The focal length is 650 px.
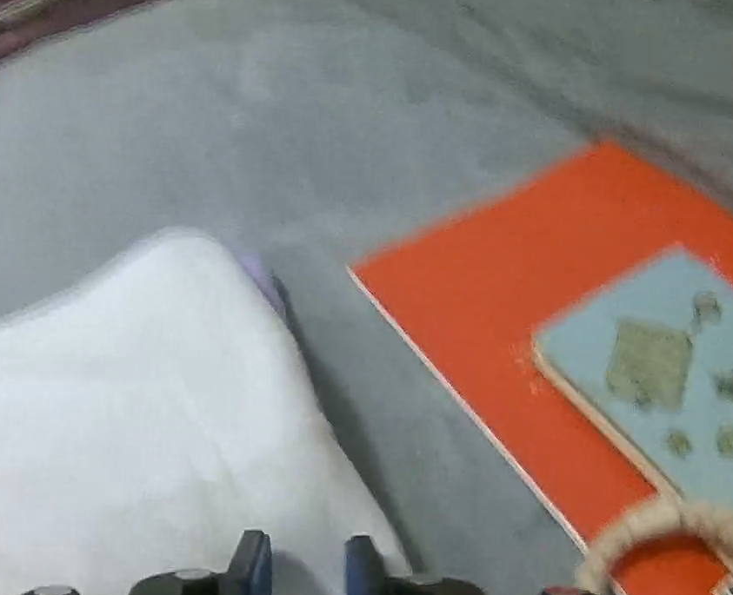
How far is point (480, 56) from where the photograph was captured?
380 mm

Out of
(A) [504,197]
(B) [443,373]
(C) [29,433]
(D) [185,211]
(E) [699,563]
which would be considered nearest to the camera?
(E) [699,563]

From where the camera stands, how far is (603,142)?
309 mm

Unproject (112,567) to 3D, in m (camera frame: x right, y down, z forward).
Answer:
(-0.065, 0.068, 0.148)

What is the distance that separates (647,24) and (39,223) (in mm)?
355

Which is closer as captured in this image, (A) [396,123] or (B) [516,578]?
(B) [516,578]

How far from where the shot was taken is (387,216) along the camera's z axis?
11.38 inches

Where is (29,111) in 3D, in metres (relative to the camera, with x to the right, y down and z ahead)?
(-0.294, -0.177, 0.512)

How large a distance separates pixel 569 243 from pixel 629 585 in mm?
141

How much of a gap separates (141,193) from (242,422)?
217 mm

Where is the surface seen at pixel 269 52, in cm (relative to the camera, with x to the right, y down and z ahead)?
(-6.9, -18.9, 46.8)

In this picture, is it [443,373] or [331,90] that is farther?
[331,90]

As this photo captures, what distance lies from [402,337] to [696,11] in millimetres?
228

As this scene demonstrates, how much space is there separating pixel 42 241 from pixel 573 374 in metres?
0.285

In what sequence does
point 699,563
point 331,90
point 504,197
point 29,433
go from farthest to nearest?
point 331,90
point 504,197
point 29,433
point 699,563

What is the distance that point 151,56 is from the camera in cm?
54.0

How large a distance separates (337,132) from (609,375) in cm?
21.7

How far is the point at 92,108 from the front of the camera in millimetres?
473

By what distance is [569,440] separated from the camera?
0.189m

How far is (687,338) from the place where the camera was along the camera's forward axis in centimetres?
19.8

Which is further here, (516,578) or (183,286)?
(183,286)

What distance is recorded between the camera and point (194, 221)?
0.315 m

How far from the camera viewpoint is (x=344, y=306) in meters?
0.251
